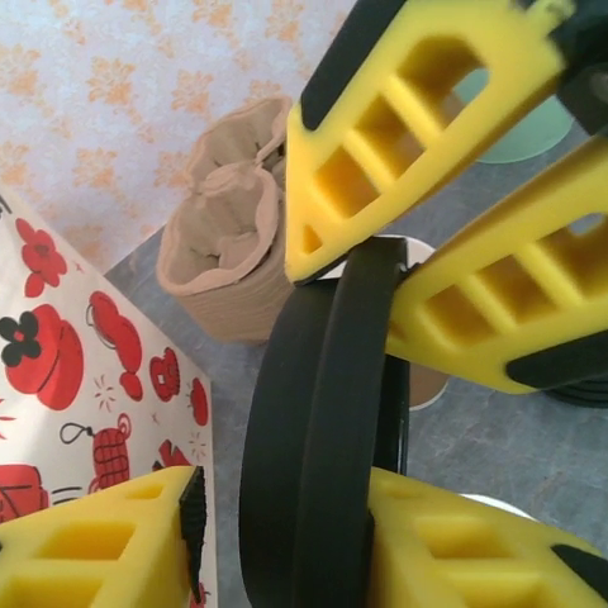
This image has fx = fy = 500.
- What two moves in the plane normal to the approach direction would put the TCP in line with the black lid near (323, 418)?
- 0.7 cm right / 3.0 cm up
